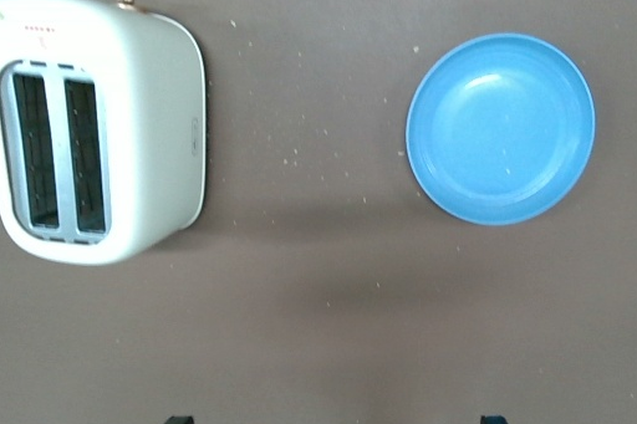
Q: Does the blue plate seen at (503, 113) fit in 10 centimetres of space side to side?
A: No
